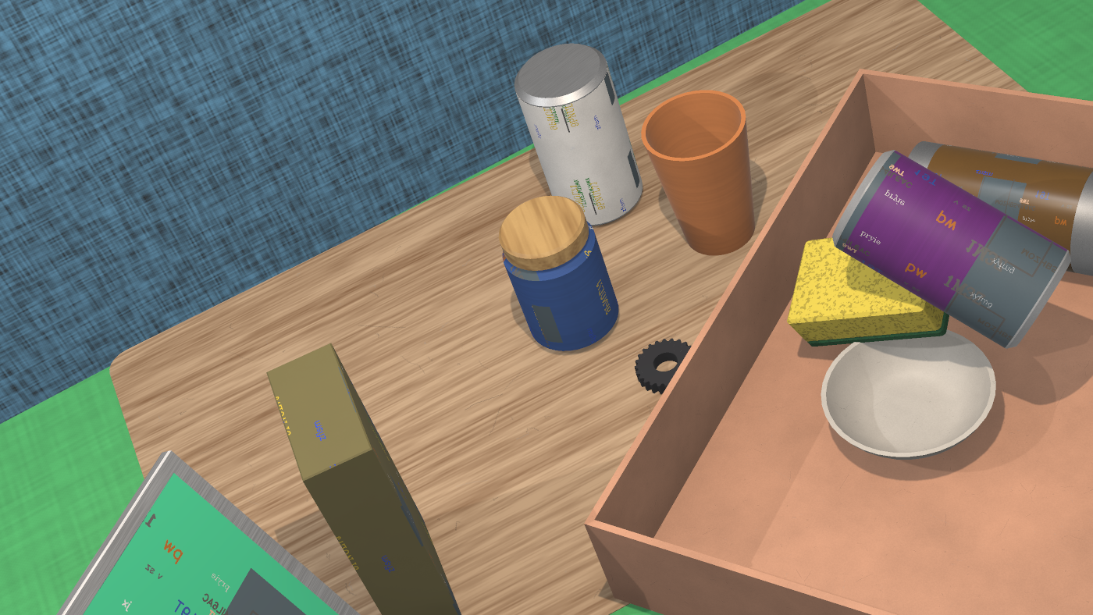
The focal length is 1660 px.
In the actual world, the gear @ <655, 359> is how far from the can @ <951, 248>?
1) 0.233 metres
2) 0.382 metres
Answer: 1)
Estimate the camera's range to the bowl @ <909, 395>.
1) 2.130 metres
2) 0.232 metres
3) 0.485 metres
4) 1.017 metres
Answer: 4)
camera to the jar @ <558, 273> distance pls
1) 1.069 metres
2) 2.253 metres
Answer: 1)
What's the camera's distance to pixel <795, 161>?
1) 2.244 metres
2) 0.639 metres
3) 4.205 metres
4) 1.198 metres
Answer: 4)
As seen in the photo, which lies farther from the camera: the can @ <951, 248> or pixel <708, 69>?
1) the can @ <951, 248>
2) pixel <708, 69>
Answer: 2)
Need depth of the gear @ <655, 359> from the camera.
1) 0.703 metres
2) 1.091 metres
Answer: 2)
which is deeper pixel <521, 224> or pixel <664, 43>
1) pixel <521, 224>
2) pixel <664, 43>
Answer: 2)
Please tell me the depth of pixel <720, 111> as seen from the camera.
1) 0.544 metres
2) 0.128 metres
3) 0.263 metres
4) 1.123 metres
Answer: 4)
